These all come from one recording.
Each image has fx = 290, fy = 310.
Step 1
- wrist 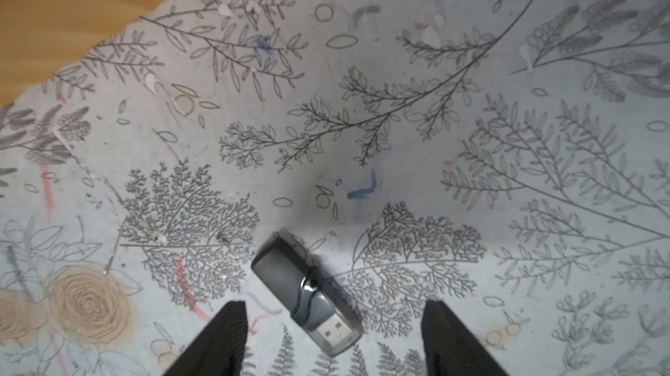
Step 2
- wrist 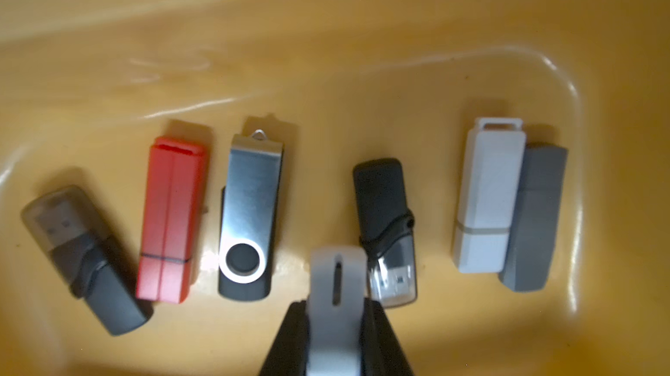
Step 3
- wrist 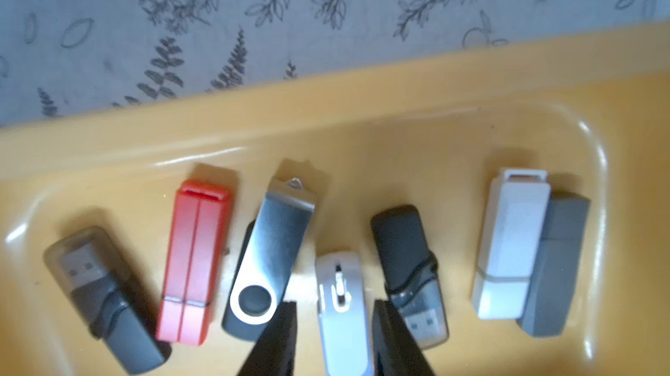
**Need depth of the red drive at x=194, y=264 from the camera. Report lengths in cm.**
9.9 cm

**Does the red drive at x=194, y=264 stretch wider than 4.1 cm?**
nope

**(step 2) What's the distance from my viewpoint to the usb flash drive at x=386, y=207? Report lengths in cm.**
10.3 cm

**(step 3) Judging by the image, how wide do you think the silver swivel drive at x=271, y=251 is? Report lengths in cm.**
1.8 cm

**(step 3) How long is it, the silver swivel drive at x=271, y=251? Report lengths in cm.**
5.7 cm

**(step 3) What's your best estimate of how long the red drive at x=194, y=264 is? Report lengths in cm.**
5.7 cm

